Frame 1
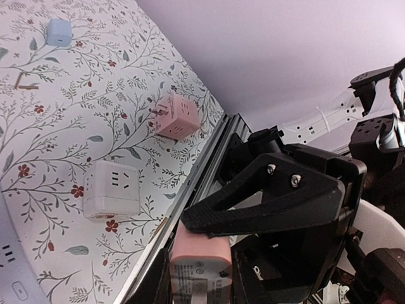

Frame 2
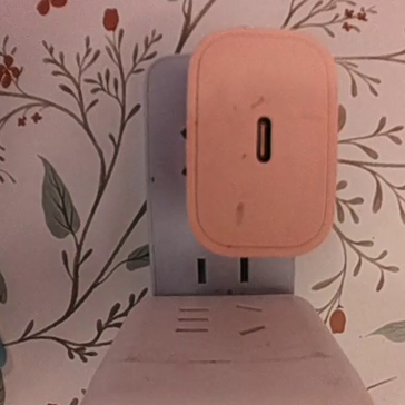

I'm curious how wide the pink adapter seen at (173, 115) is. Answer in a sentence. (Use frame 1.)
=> That'd be about 79 mm.
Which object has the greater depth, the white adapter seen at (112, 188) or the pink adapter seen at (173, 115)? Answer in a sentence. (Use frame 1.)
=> The farther one is the pink adapter.
